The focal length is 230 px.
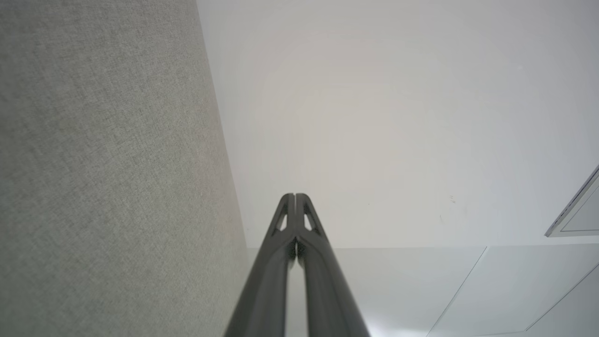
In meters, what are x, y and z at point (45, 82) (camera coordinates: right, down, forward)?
(-0.141, -0.043, 0.119)

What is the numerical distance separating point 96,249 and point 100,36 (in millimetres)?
148

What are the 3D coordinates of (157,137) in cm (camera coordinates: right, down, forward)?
(-13.5, -2.2, 21.6)

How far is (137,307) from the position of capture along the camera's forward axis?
7.28 inches

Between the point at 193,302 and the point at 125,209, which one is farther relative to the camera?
the point at 193,302

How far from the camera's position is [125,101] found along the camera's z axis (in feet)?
0.58

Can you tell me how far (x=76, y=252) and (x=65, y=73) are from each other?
0.359ft

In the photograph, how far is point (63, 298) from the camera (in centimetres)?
12.6

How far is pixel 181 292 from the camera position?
25.2cm

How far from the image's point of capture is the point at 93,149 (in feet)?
0.49

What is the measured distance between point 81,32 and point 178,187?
6.24 inches

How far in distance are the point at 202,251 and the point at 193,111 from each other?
0.19m

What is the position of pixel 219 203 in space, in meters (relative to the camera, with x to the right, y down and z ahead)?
(-0.131, 0.070, 0.373)

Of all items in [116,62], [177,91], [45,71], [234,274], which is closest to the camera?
[45,71]

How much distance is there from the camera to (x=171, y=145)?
238mm

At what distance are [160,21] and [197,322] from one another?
35.4cm

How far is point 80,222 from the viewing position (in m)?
0.14

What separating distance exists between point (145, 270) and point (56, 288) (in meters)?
0.08

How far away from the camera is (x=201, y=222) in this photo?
0.31 meters

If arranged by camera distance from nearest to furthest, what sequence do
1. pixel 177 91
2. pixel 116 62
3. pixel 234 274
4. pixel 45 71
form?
pixel 45 71, pixel 116 62, pixel 177 91, pixel 234 274

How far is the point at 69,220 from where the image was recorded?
132mm

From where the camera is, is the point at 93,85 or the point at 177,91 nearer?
the point at 93,85

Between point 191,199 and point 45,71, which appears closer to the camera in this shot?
point 45,71
